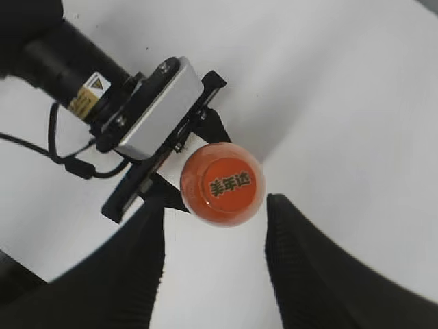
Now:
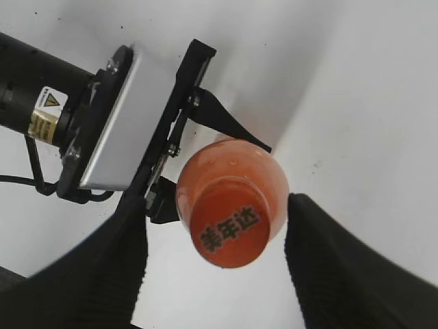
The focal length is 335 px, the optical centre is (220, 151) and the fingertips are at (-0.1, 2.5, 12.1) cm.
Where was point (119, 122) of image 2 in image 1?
[159, 107]
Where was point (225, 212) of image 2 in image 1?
[229, 172]
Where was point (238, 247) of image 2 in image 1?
[234, 197]
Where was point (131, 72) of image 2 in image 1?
[177, 75]
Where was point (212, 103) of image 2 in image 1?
[215, 120]
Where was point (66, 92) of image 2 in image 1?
[110, 81]
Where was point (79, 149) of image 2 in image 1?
[124, 119]
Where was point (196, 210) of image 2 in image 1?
[210, 168]
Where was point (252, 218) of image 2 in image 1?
[246, 180]
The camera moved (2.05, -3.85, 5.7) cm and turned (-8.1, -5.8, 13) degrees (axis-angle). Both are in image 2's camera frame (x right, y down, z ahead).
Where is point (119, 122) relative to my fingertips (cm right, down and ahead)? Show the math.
In image 1: (159, 107)
Lens distortion: small
Corrected for the turn = (159, 107) rotated by (8.1, 5.8, -13) degrees = (178, 70)
Parallax in x = 178 − 119 = 59 px
Pixels from centre = 178 − 220 = -42 px
Depth = (focal length × move right − pixels from centre × move ahead) ÷ parallax = (335 × 2.05 − (-42) × 5.7) ÷ 59 = (686.75 − (-239.4)) ÷ 59 = 926.15 ÷ 59 = 15.7 cm
Right of the camera = (x − centre x) × depth ÷ focal length = (119 − 220) × 15.7 ÷ 335 = -4.7 cm
Down from the camera = (y − centre y) × depth ÷ focal length = (122 − 151) × 15.7 ÷ 335 = -1.4 cm
From the fingertips = (right, down, depth) − fingertips = (-4.7, -1.4, 15.7) − (-0.1, 2.5, 12.1) = (-4.6, -3.9, 3.6) cm
Between the fingers? no
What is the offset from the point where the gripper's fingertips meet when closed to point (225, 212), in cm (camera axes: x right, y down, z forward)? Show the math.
In image 1: (229, 172)
Lens distortion: small
Corrected for the turn = (229, 172) rotated by (8.1, 5.8, -13) degrees = (262, 118)
Parallax in y = 118 − 212 = -94 px
Pixels from centre = 118 − 151 = -33 px
Depth = (focal length × move down − pixels from centre × move ahead) ÷ parallax = (335 × (-3.85) − (-33) × 5.7) ÷ (-94) = (-1289.75 − (-188.1)) ÷ (-94) = -1101.65 ÷ (-94) = 11.7 cm
Right of the camera = (x − centre x) × depth ÷ focal length = (225 − 220) × 11.7 ÷ 335 = 0.2 cm
Down from the camera = (y − centre y) × depth ÷ focal length = (212 − 151) × 11.7 ÷ 335 = 2.1 cm
From the fingertips = (right, down, depth) − fingertips = (0.2, 2.1, 11.7) − (-0.1, 2.5, 12.1) = (0.3, -0.4, -0.4) cm
Between the fingers? yes
